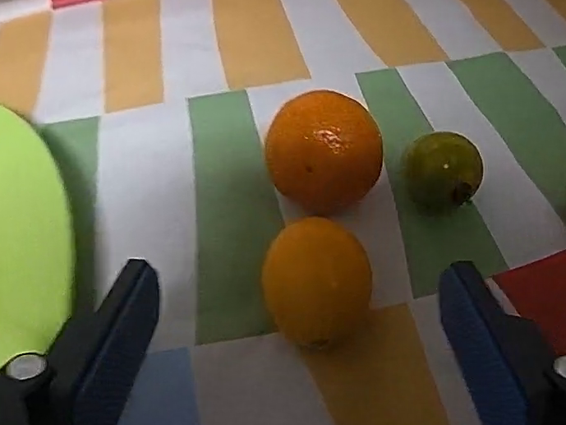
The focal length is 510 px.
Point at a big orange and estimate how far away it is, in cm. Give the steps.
Location: (323, 151)
Opposite edges: (274, 116), (373, 186)
Span in the image = √((373 - 274)² + (186 - 116)²) = 121 px
Physical span ≈ 4.0 cm
Depth = focal length × physical span / span in the image = 510 × 4.0 / 121 = 16.9 cm
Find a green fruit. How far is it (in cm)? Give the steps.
Location: (442, 169)
Opposite edges: (404, 180), (482, 160)
Span in the image = √((482 - 404)² + (180 - 160)²) = 81 px
Physical span ≈ 2.9 cm
Depth = focal length × physical span / span in the image = 510 × 2.9 / 81 = 18.3 cm
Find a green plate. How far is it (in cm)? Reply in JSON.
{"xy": [9, 172], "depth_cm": 17.1}
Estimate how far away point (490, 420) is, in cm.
7.6
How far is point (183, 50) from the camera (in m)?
0.250
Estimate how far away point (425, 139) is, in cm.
17.5
